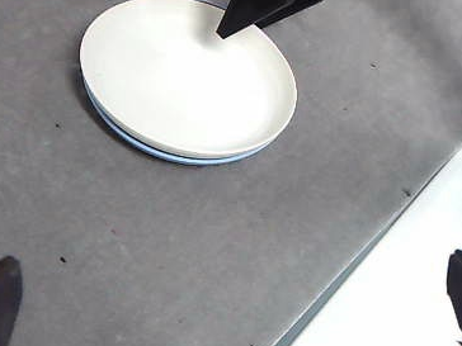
> Is the white plate at (194, 93) small enough across to fit a 27 centimetres opening?
Yes.
> In this picture, how far from the camera is the white plate at (194, 93) in centimetres? Digits only.
54.4
